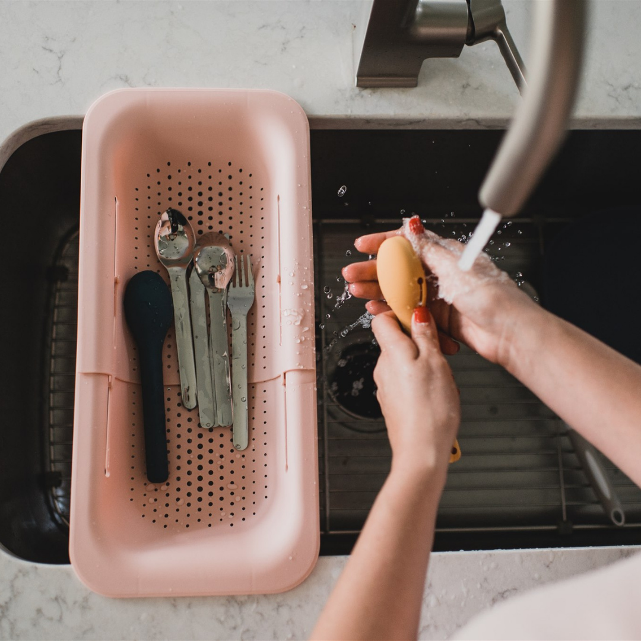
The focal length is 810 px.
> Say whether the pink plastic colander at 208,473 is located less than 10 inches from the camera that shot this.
No
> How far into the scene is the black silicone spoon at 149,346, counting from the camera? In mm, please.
744 millimeters
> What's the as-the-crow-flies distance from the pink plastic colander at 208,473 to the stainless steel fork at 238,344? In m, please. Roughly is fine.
0.12 meters
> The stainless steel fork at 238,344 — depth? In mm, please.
765 millimeters
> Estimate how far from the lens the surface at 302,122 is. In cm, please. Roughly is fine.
76 centimeters
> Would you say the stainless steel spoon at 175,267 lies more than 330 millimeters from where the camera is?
Yes
